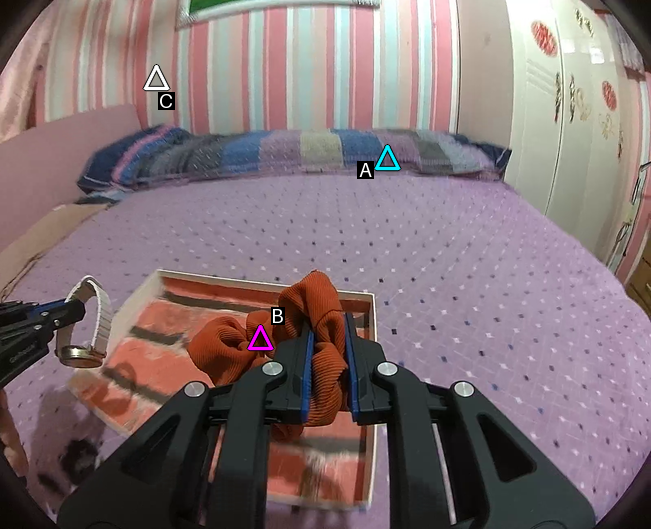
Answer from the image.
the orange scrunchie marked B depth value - 4 inches.
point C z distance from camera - 45 inches.
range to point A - 37 inches.
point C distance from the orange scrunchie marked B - 81 inches.
